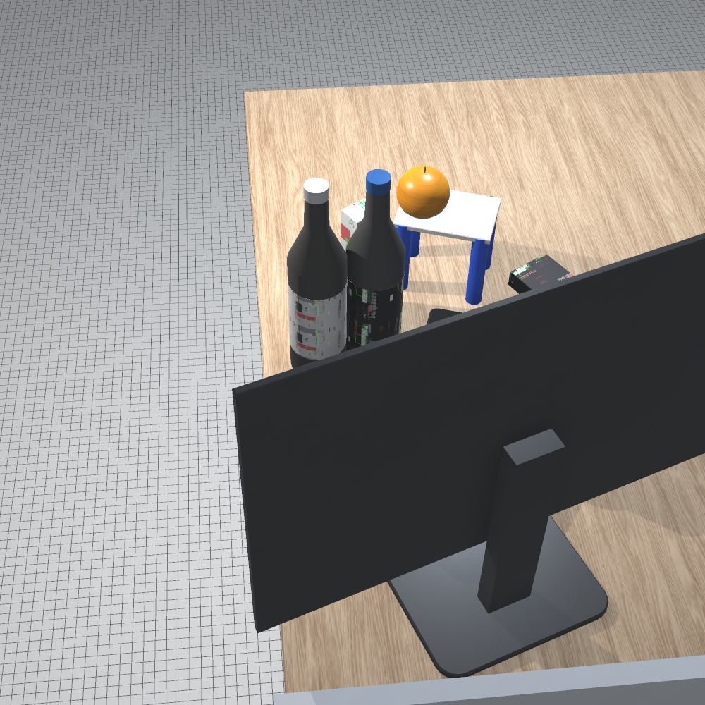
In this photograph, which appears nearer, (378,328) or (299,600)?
(299,600)

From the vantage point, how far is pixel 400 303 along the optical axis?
1.475 m

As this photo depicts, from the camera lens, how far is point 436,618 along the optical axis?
1266mm

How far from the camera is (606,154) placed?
6.196 feet

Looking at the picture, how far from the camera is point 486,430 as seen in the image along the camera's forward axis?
1061 mm

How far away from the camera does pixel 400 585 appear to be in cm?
129.5

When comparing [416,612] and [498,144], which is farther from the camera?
[498,144]

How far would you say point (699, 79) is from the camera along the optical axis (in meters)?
2.051

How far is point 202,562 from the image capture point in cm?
210.7

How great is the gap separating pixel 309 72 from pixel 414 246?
171.2 centimetres

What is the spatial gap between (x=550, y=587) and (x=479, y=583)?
9.1 cm

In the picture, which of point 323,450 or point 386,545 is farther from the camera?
point 386,545

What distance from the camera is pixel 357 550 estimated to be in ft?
3.630

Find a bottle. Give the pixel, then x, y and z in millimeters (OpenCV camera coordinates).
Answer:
[374, 268], at (28, -104, 1405)

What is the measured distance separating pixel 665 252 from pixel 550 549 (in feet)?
1.533

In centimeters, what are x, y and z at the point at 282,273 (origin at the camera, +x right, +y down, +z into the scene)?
(-10.4, -11.7, 167.3)

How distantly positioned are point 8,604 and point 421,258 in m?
0.998

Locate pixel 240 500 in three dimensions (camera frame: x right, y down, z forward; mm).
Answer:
(-220, 289, 2206)
